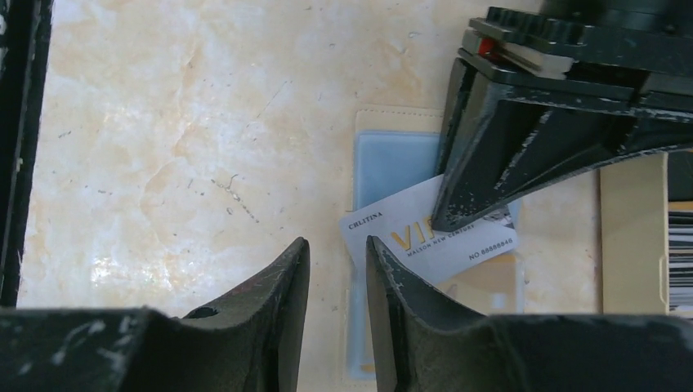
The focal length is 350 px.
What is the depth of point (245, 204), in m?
0.185
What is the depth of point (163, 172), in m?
0.178
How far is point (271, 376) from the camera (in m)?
0.077
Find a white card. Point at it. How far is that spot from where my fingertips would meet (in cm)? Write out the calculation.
Where the fingertips would meet: at (337, 247), depth ≈ 14.9 cm
White card: at (436, 253), depth ≈ 18.6 cm
Ahead = object depth - fingertip depth = 18.6 - 14.9 = 3.7 cm
Right of the fingertips ≈ 5.1 cm
Down from the fingertips ≈ 0.9 cm
Total distance = √(ahead² + right² + down²) = √(3.7² + 5.1² + 0.9²) = 6.4 cm
